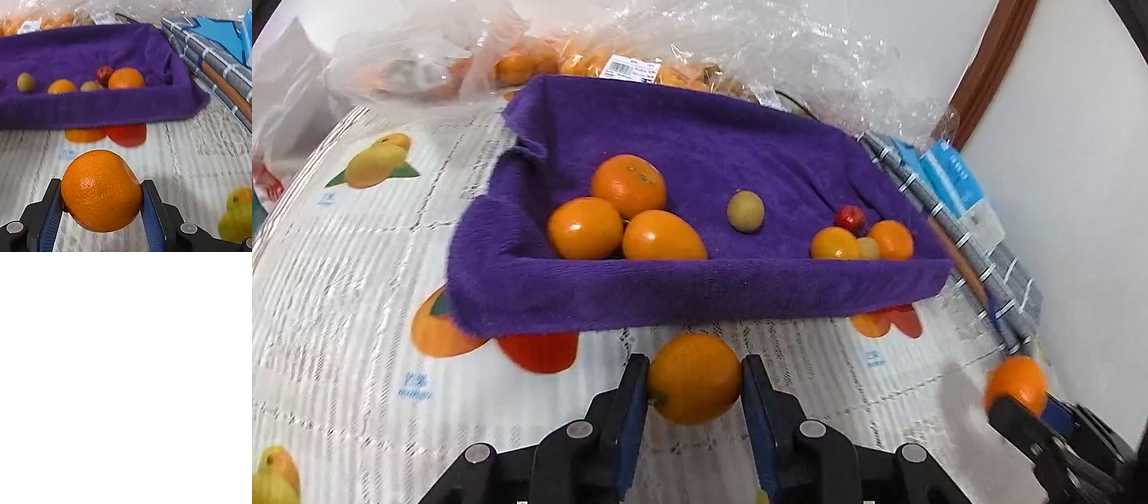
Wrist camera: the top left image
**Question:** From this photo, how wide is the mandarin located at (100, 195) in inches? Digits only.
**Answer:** 1.5

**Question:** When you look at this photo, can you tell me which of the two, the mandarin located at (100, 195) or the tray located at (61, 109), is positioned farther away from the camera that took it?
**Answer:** tray

